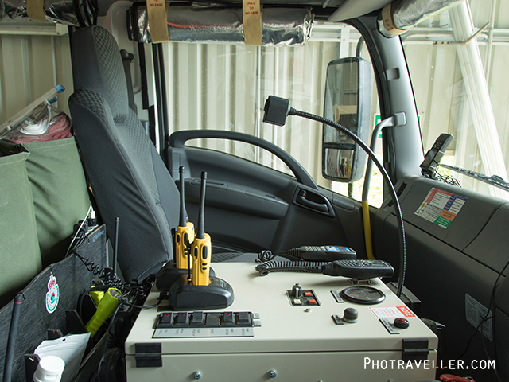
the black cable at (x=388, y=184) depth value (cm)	108.8
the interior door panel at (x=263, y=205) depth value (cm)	182.9
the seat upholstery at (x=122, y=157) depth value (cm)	128.3
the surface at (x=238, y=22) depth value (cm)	164.3
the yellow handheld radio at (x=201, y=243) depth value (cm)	90.8
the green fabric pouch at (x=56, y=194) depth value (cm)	118.0
